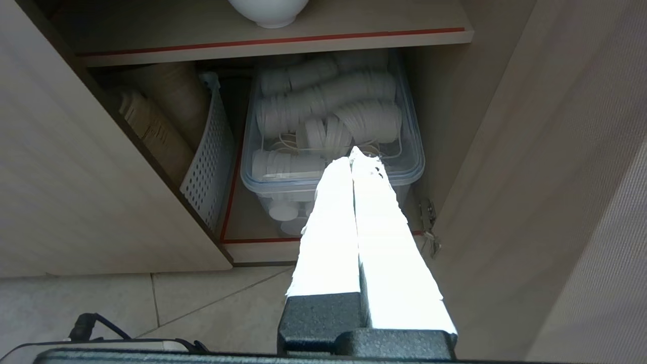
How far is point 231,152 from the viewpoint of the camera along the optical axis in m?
0.798

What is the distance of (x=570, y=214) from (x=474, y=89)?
0.634 ft

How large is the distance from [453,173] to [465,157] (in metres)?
0.063

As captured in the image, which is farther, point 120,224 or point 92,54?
point 120,224

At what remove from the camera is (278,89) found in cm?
65.8

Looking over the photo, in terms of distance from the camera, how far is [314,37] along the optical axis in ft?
1.312

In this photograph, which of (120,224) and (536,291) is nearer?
(536,291)

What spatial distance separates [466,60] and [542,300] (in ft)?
0.937

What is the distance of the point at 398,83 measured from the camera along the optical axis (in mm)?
651

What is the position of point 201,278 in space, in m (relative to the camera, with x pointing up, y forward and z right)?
(-0.221, 0.749, -0.285)

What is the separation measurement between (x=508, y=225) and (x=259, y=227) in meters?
0.525

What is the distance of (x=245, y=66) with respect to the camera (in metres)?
0.761

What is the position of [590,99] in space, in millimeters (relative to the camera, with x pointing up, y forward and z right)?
(57, 223, 183)

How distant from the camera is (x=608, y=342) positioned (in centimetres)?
23.4

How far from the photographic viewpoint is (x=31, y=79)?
0.295 metres

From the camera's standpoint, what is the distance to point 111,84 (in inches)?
19.95

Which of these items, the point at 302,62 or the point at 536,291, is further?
the point at 302,62

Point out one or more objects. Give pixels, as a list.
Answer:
- clear box (404,167)
